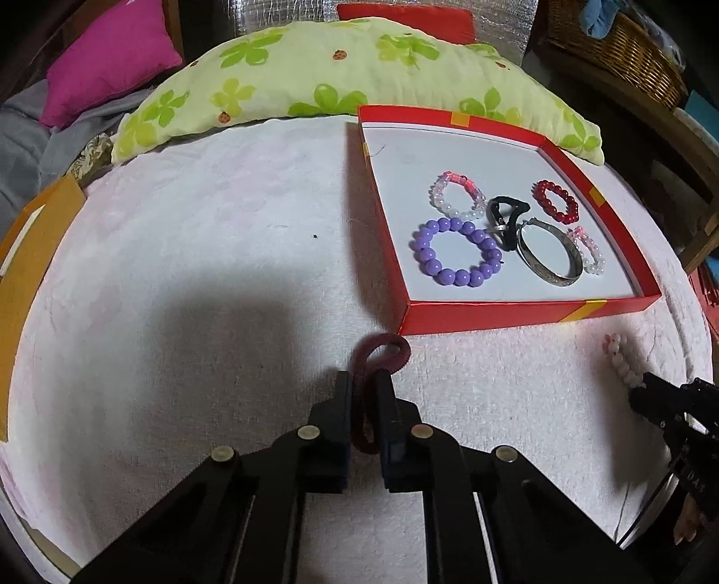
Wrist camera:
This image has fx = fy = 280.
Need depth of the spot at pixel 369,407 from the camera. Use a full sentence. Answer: The scene depth at the spot at pixel 369,407 is 0.115 m.
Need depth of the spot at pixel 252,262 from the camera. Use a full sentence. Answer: The scene depth at the spot at pixel 252,262 is 0.163 m.
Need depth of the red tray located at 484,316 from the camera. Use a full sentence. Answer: The scene depth at the red tray located at 484,316 is 0.129 m.
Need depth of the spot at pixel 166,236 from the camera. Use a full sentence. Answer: The scene depth at the spot at pixel 166,236 is 0.174 m.
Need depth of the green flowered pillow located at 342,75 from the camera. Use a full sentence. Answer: The scene depth at the green flowered pillow located at 342,75 is 0.257 m.
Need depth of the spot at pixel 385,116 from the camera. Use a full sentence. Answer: The scene depth at the spot at pixel 385,116 is 0.258 m.
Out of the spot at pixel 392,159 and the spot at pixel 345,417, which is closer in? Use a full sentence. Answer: Out of the spot at pixel 392,159 and the spot at pixel 345,417, closest to the camera is the spot at pixel 345,417.
